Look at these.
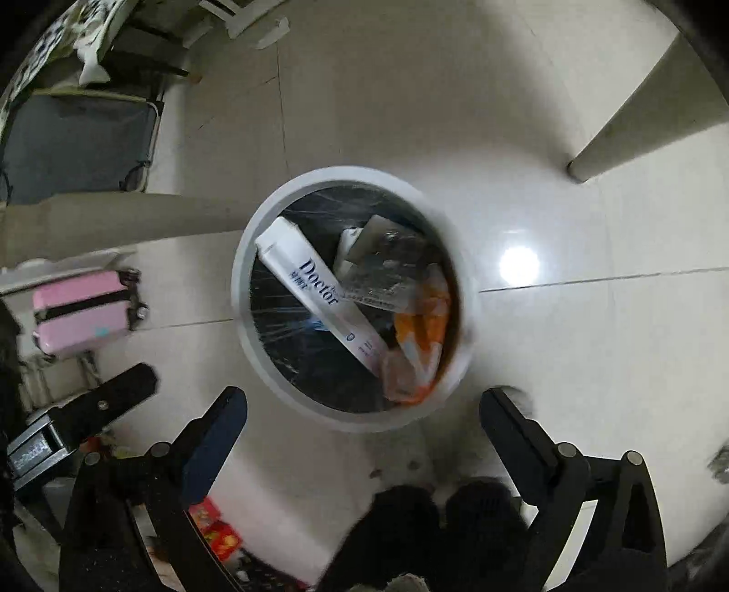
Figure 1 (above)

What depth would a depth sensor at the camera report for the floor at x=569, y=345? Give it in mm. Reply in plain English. It's 380 millimeters away.
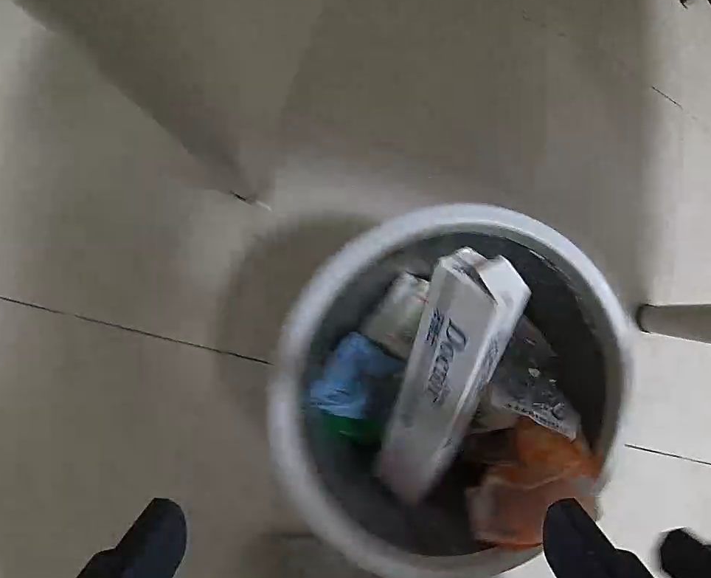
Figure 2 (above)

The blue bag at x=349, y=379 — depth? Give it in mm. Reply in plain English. I'd estimate 387 millimeters.
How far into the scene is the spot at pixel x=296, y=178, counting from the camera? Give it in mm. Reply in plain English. 534 millimeters or so.
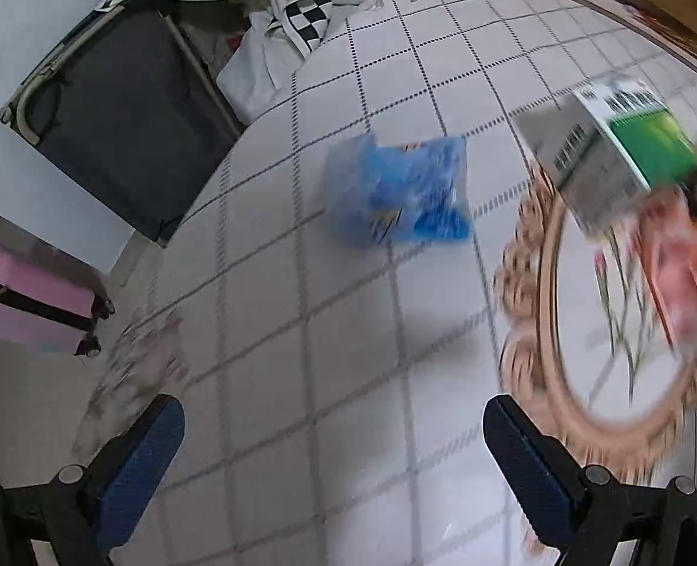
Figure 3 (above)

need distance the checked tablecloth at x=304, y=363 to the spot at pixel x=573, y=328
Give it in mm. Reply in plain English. Looks like 181 millimeters.
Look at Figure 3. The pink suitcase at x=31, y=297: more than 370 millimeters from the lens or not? Yep
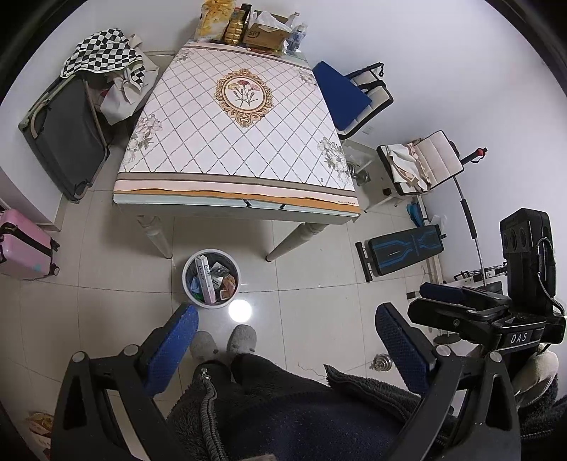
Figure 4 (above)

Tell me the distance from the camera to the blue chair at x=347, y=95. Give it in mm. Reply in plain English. 1083 millimeters.
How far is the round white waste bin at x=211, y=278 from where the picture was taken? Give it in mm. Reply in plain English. About 879 millimeters from the camera.
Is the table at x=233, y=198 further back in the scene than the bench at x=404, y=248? Nope
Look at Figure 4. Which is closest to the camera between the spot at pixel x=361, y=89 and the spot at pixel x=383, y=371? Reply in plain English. The spot at pixel x=361, y=89 is nearer.
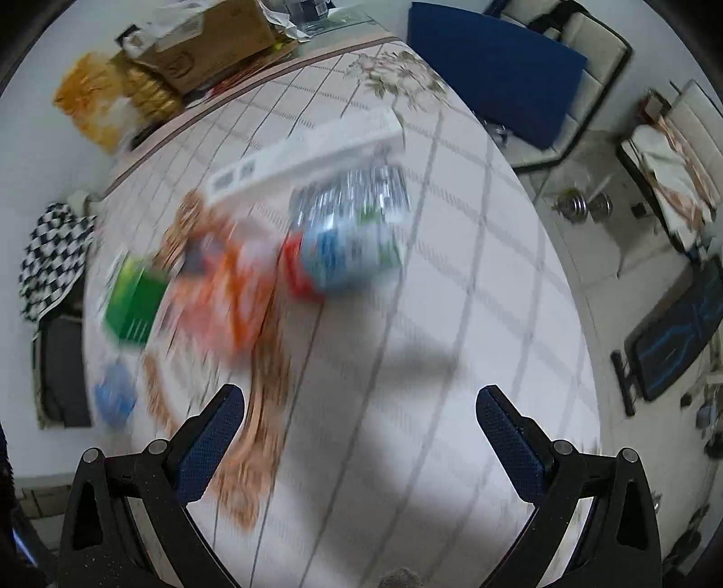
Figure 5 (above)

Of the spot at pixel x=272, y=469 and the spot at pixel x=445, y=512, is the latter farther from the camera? Nope
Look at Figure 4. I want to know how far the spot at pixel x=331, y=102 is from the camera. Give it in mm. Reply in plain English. The depth is 1165 millimeters.
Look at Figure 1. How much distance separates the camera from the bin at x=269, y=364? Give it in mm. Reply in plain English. 295 millimeters or so.
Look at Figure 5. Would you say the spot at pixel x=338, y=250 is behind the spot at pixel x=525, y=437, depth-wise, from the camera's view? Yep
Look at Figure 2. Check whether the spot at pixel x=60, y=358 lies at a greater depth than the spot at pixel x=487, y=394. Yep
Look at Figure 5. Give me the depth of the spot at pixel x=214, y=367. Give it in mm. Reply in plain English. That's 243 millimeters.
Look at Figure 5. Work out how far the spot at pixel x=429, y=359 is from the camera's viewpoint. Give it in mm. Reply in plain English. I'd estimate 206 millimeters.
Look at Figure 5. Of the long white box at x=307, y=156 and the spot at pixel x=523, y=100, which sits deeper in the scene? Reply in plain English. The spot at pixel x=523, y=100 is the more distant one.
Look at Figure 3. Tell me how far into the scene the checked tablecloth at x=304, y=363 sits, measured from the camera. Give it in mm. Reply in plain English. The depth is 223 millimeters.
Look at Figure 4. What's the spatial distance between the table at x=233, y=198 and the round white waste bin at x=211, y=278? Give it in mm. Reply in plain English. That's roughly 509 millimeters.
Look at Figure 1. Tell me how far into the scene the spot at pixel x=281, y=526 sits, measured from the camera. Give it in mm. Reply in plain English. Roughly 799 millimeters from the viewpoint.
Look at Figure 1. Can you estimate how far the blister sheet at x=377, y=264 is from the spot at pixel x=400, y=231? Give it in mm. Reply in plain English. roughly 39 millimeters
